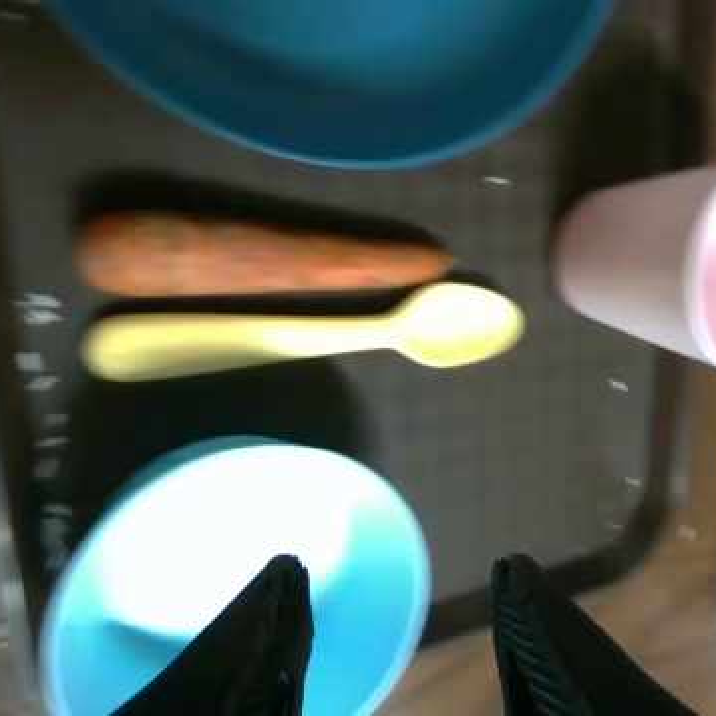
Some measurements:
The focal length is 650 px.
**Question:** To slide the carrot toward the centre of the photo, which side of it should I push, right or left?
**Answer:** left

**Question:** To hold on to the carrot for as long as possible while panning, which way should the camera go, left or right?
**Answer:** left

